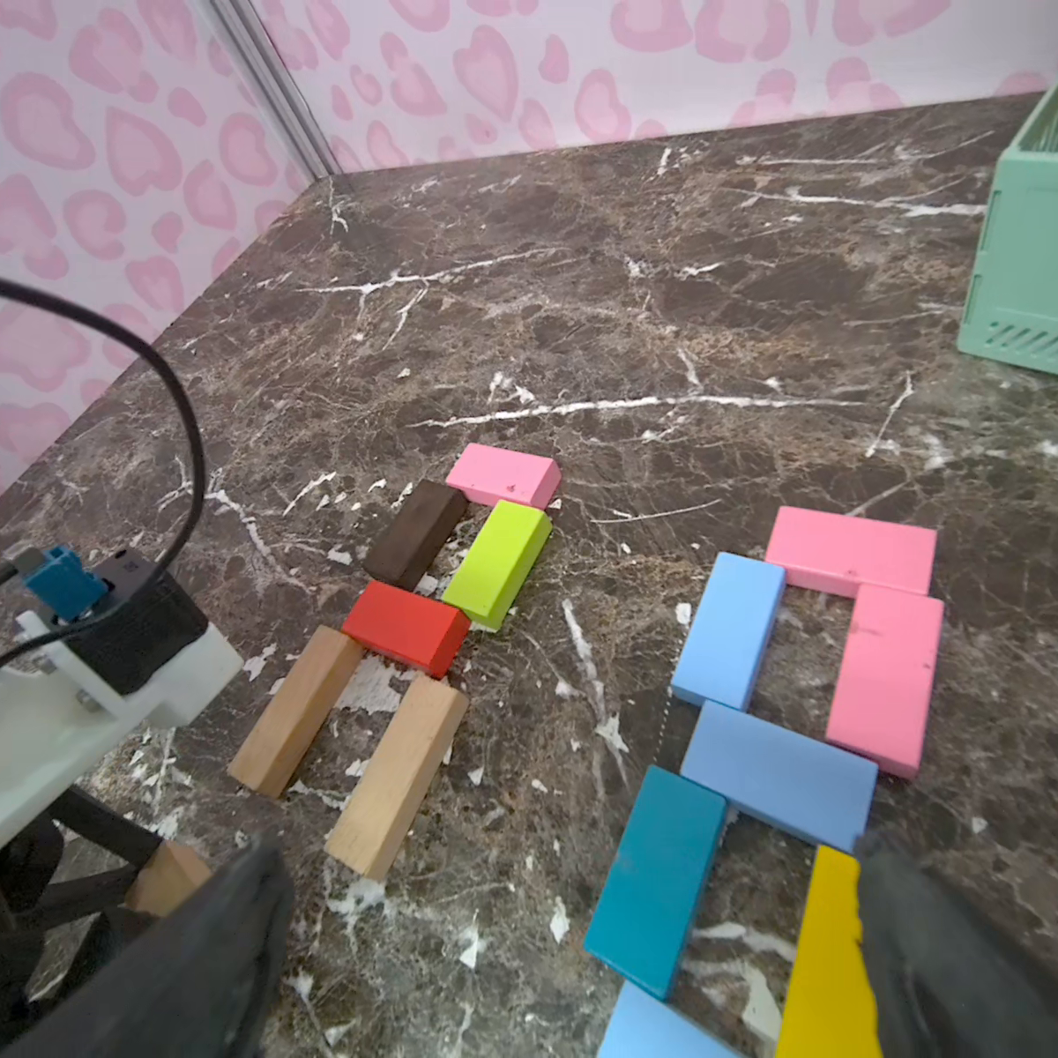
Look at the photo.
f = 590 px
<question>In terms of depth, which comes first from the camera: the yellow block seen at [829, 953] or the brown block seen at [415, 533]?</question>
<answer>The yellow block.</answer>
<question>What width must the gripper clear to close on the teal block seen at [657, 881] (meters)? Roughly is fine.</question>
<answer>0.03 m.</answer>
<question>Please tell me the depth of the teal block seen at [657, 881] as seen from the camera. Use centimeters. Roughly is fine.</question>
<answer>20 cm.</answer>
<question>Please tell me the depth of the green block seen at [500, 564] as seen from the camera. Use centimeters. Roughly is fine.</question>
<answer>30 cm.</answer>
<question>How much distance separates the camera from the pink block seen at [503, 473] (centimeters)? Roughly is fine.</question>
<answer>33 cm.</answer>
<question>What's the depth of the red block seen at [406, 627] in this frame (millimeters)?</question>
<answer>292 mm.</answer>
